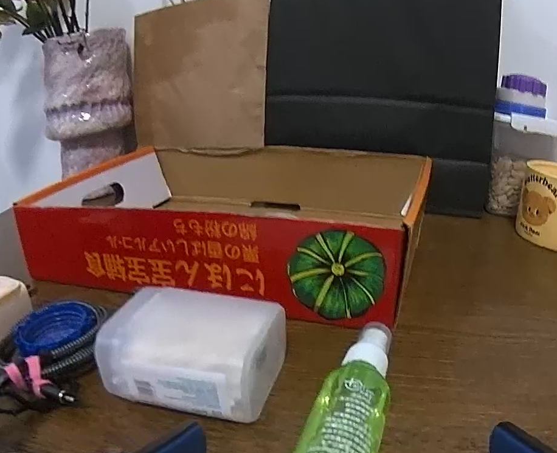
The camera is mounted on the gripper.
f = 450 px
<question>Which one's further back, the tabletop near [501, 367] or the red box near [202, 257]?</question>
<answer>the red box</answer>
<question>does the point at [503, 193] sit further than 1000 mm away from the lens</question>
<answer>no</answer>
<question>Quick one: depth of the point at [403, 354], in millimeters? No need to be exact.</question>
<answer>248 mm</answer>
